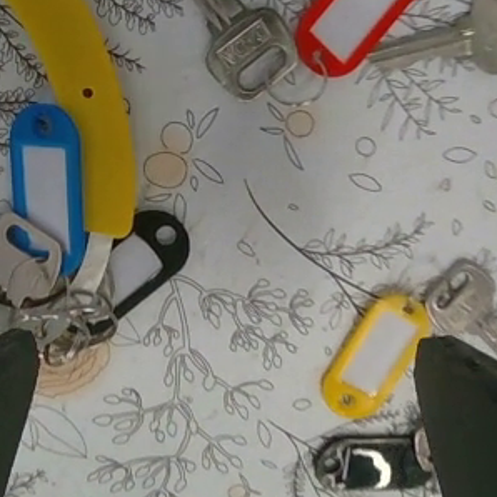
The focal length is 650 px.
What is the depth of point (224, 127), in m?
0.190
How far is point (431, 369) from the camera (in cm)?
14.3
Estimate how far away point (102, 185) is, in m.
0.183
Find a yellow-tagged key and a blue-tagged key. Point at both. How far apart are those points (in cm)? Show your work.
Yellow-tagged key: pixel (362, 376), depth ≈ 22.1 cm
Blue-tagged key: pixel (44, 137), depth ≈ 17.7 cm
Gap in the image plane ≈ 12.0 cm
Depth gap = 22.1 - 17.7 = 4.4 cm
Total distance = √(gap in the image plane² + depth gap²) = √(12.0² + 4.4²) = 12.8 cm
